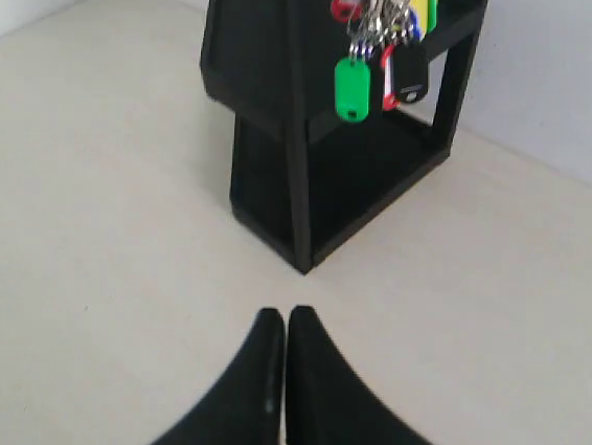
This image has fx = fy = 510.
Q: From where this photo was taken, how far away is the point at (153, 130)?
A: 61.5 cm.
Q: So how far is the point at (262, 349) from the point at (228, 314)?
A: 35.9 cm.
Q: Quick one: the point at (228, 314) nearer the lens than the point at (262, 349)?
A: Nope.
